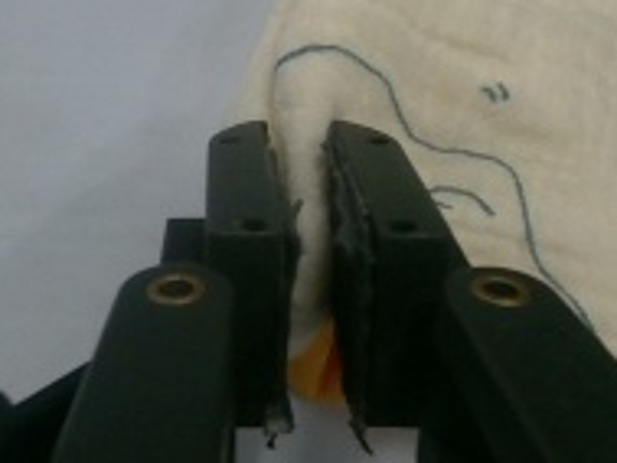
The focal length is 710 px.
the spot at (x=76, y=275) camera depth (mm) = 101
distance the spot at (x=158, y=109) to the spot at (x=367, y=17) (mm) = 43
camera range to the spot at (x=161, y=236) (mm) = 109
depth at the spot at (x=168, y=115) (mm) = 118
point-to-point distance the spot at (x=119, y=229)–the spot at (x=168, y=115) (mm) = 23
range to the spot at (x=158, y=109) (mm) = 118
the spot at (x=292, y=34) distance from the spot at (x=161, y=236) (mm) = 42
